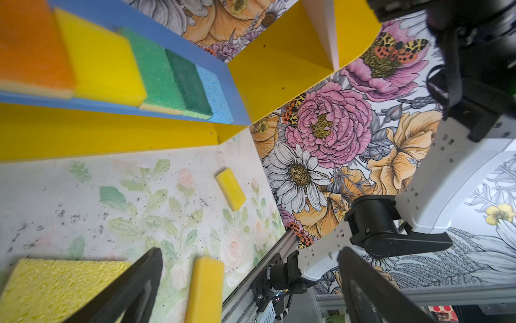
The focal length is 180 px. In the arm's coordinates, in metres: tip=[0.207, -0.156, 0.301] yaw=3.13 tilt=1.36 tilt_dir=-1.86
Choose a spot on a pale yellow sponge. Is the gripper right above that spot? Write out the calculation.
Pale yellow sponge: at (51, 287)
Where the gripper would land: (65, 307)
Error right in the picture ≈ -0.024 m
Error up in the picture ≈ 0.016 m
Picture right, in the arm's axes = (cos(yaw), sin(yaw)) = (cos(3.13), sin(3.13)) = (-1.000, 0.012)
Picture up, in the arm's axes = (-sin(yaw), cos(yaw)) = (-0.012, -1.000)
Move = error right × picture right + error up × picture up = -0.024 × (-1.000, 0.012) + 0.016 × (-0.012, -1.000) = (0.024, -0.016) m
Goal = tip + move = (0.207, -0.156) + (0.024, -0.016) = (0.231, -0.172) m
Length of the move = √(0.024² + (-0.016)²) = 0.029 m
Lined up (within 0.02 m)? 0.029 ≥ 0.02, so no
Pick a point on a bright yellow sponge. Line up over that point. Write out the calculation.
Bright yellow sponge: at (108, 77)
Where the gripper would land: (65, 307)
Error right in the picture ≈ -0.106 m, ignoring height (the point only appears right of the landing spot because of the viewpoint)
Error up in the picture ≈ 0.171 m
Picture right, in the arm's axes = (cos(yaw), sin(yaw)) = (cos(3.13), sin(3.13)) = (-1.000, 0.012)
Picture up, in the arm's axes = (-sin(yaw), cos(yaw)) = (-0.012, -1.000)
Move = error right × picture right + error up × picture up = -0.106 × (-1.000, 0.012) + 0.171 × (-0.012, -1.000) = (0.104, -0.172) m
Goal = tip + move = (0.207, -0.156) + (0.104, -0.172) = (0.311, -0.328) m
Length of the move = √(0.104² + (-0.172)²) = 0.201 m
Lined up to begin with (within 0.02 m)? 0.201 ≥ 0.02, so no
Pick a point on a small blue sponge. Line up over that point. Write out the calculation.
Small blue sponge: at (223, 117)
Where the gripper would land: (65, 307)
Error right in the picture ≈ 0.068 m
Error up in the picture ≈ 0.306 m
Picture right, in the arm's axes = (cos(yaw), sin(yaw)) = (cos(3.13), sin(3.13)) = (-1.000, 0.012)
Picture up, in the arm's axes = (-sin(yaw), cos(yaw)) = (-0.012, -1.000)
Move = error right × picture right + error up × picture up = 0.068 × (-1.000, 0.012) + 0.306 × (-0.012, -1.000) = (-0.072, -0.305) m
Goal = tip + move = (0.207, -0.156) + (-0.072, -0.305) = (0.135, -0.461) m
Length of the move = √((-0.072)² + (-0.305)²) = 0.313 m
Lined up to begin with (within 0.02 m)? 0.313 ≥ 0.02, so no
